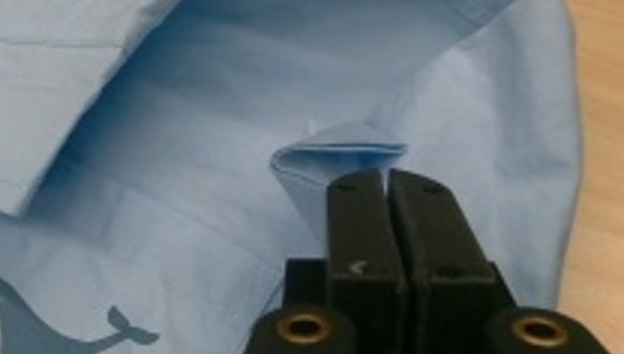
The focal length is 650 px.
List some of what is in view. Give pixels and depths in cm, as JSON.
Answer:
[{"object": "whale logo", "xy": [49, 334], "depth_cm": 15.8}]

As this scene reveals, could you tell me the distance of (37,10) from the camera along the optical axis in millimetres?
180

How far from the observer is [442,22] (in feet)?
0.62

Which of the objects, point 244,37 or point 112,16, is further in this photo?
point 244,37

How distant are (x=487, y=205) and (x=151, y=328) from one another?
3.51 inches

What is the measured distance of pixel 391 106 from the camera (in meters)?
0.19

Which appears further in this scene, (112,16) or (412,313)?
(112,16)

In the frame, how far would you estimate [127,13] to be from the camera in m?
0.16

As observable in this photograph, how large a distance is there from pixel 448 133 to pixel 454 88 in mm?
14

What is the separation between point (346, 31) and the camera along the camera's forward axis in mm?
192

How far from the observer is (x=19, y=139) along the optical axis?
15.4 centimetres

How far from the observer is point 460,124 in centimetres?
17.8

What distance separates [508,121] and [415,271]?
10.4cm

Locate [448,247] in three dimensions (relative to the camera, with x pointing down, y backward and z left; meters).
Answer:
(0.009, -0.084, -0.017)

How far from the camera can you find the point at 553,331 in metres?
0.07

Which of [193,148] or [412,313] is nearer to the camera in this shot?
[412,313]

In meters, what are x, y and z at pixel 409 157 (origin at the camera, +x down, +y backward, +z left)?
(-0.005, -0.177, -0.026)

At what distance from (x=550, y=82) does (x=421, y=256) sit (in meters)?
0.11
